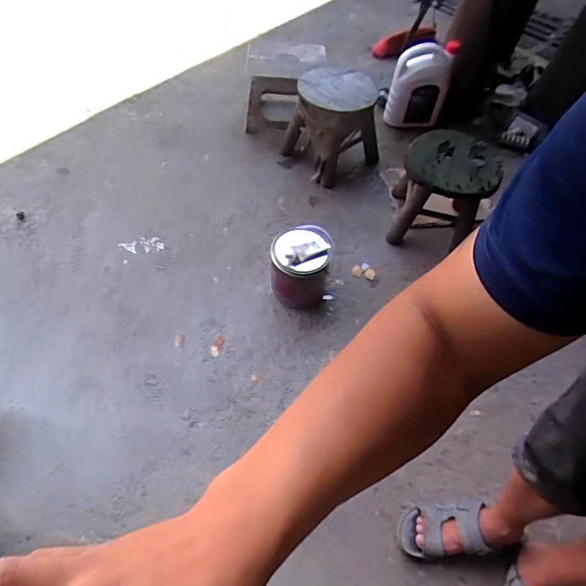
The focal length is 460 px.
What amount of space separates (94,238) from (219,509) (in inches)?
52.86

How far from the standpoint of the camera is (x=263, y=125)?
5.570 ft

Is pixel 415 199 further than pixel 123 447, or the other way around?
pixel 415 199

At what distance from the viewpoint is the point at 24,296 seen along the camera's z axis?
4.295 feet

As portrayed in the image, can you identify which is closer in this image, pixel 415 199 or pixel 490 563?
pixel 490 563

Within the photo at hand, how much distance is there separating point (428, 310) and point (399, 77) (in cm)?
165.0

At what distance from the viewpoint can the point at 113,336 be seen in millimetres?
1228

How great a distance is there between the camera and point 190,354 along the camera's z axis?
1.201 metres

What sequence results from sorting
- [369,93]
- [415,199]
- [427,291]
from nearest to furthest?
[427,291] → [415,199] → [369,93]

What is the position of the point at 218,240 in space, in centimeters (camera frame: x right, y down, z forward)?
(-22.8, -15.9, 140.2)

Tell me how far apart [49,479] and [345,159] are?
131.5 centimetres

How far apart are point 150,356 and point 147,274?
0.907 feet

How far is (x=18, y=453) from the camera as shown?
103.7 cm

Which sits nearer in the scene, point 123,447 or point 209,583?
point 209,583

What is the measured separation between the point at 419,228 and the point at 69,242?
1.101 metres

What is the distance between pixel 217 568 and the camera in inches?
8.51

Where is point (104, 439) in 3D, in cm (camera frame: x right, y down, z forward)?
(-43.9, 34.0, 106.9)

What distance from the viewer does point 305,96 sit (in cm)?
143.0

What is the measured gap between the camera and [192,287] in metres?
1.331

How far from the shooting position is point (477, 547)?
90.1 centimetres

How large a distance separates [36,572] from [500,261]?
0.936 feet

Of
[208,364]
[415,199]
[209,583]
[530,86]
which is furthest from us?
[530,86]

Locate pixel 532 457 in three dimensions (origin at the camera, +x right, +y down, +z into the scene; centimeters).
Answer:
(36.5, 25.1, 70.1)
